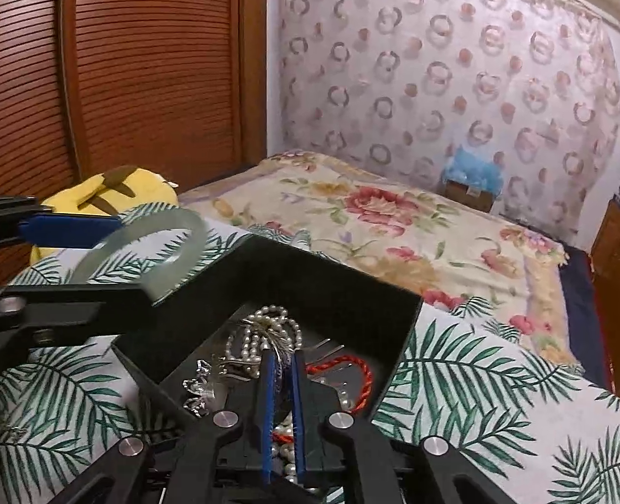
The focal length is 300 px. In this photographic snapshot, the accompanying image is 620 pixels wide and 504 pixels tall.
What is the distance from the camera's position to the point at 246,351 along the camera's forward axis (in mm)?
192

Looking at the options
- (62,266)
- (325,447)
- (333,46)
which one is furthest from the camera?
(333,46)

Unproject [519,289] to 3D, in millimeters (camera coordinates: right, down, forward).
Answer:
(615, 88, 731)

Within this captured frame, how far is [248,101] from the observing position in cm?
126.0

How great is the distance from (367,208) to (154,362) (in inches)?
38.17

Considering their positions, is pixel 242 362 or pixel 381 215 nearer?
pixel 242 362

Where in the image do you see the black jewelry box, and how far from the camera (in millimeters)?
(323, 292), 200 millimeters

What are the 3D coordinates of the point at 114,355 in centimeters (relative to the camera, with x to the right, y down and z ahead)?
(-14.5, 7.5, 18.3)

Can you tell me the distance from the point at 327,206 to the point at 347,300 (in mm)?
864

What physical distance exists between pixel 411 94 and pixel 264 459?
2.019m

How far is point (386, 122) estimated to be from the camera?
1829mm

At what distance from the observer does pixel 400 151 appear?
1875mm

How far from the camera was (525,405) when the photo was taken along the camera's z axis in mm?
159

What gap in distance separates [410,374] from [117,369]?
20.8cm

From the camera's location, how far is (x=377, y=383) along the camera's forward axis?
175 millimetres

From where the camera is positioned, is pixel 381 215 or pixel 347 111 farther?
pixel 347 111

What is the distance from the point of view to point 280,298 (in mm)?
222

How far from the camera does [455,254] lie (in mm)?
863
